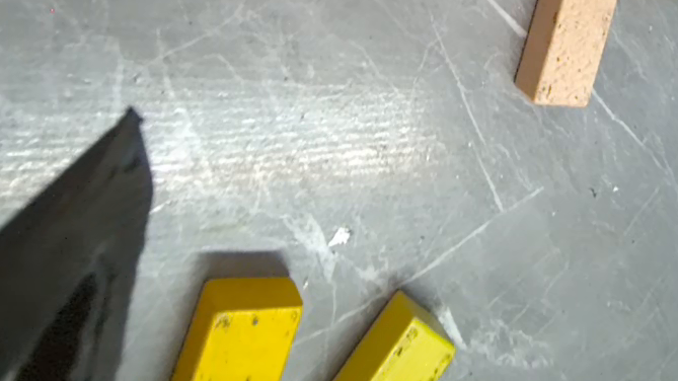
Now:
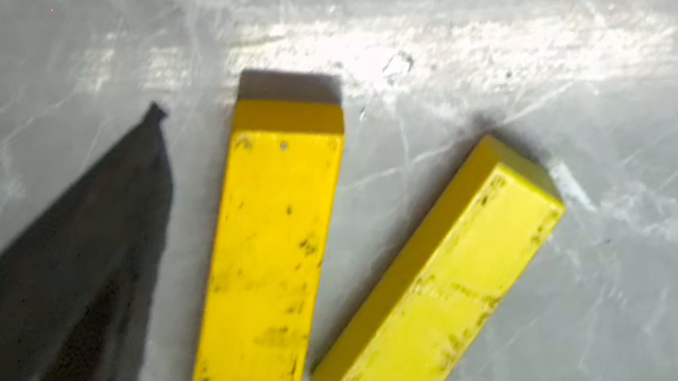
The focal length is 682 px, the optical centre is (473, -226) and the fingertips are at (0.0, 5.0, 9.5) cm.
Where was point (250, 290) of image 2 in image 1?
out of view
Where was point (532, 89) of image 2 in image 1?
[437, 248]
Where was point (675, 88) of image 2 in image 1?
[534, 238]
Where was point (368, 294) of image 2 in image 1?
out of view
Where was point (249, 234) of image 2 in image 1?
out of view
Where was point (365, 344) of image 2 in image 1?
out of view
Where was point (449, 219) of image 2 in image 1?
[370, 371]
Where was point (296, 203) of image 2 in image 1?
[254, 374]
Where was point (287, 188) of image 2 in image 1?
[249, 360]
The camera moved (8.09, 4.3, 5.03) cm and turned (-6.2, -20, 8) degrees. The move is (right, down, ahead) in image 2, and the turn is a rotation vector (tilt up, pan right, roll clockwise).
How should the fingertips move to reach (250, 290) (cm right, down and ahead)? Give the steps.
Match in image 1: out of view, so can't triangulate
Depth by eye ≈ 18.6 cm
Right of the camera ≈ -6.1 cm
Down from the camera ≈ 13.2 cm
From the fingertips = (right, down, depth) − fingertips = (-6.1, 13.2, 18.6) − (0.0, 5.0, 9.5) = (-6.1, 8.2, 9.1) cm
Would closing now pinch that exact spot? no
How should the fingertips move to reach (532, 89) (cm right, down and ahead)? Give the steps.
Match in image 1: (437, 248)
Lens distortion: small
With the camera's turn undone = (437, 248) rotated by (6.2, 20, -8) degrees = (737, 153)
Disparity in x = 737 − 532 = 205 px
Pixels from centre = 737 − 473 = 264 px
Depth = (focal length × move right − pixels from centre × move ahead) ÷ disparity = (682 × 8.09 − 264 × 5.03) ÷ 205 = (5517.38 − 1327.92) ÷ 205 = 4189.46 ÷ 205 = 20.4 cm
Right of the camera ≈ 1.8 cm
Down from the camera ≈ 8.8 cm
From the fingertips = (right, down, depth) − fingertips = (1.8, 8.8, 20.4) − (0.0, 5.0, 9.5) = (1.8, 3.8, 10.9) cm
Would closing now pinch that exact spot? no
